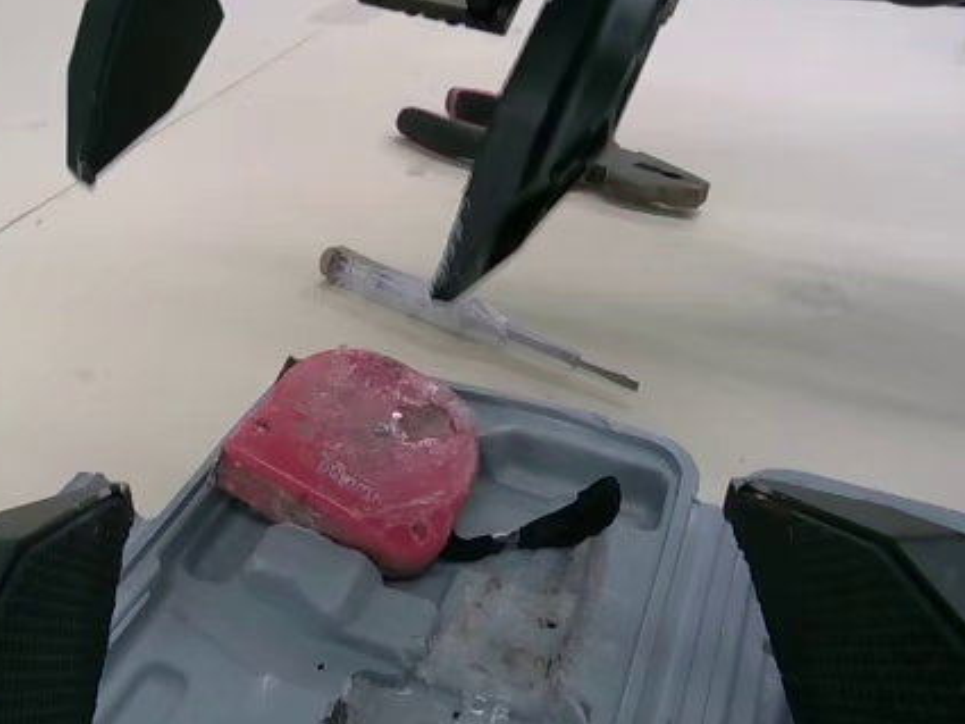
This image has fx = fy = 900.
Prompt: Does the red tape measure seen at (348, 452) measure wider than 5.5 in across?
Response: no

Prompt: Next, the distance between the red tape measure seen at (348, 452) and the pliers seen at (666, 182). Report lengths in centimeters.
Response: about 21.4 cm

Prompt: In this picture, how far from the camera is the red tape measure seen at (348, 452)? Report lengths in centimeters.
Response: about 23.3 cm

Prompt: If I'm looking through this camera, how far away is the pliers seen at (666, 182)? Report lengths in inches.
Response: about 14.3 in

